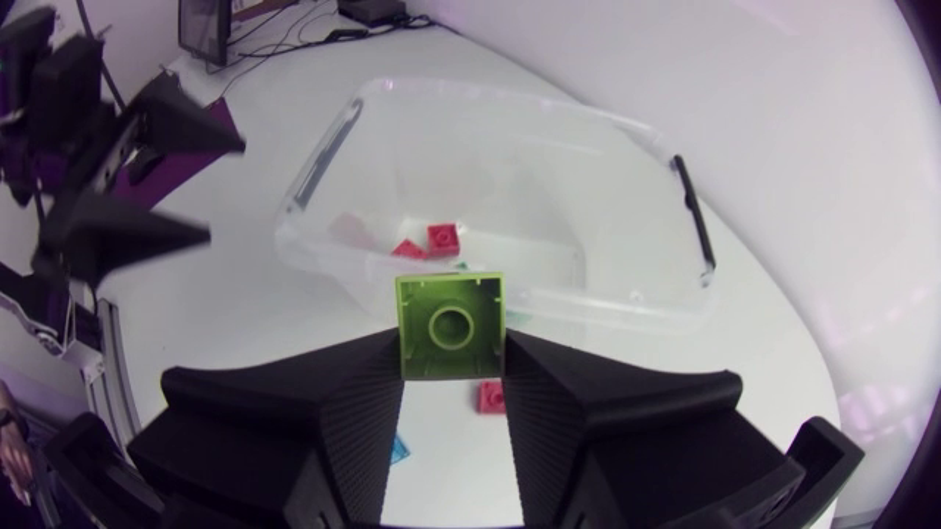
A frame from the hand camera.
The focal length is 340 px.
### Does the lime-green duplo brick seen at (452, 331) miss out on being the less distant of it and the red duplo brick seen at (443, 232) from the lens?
no

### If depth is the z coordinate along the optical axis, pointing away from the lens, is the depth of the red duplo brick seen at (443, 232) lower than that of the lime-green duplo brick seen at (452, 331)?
no

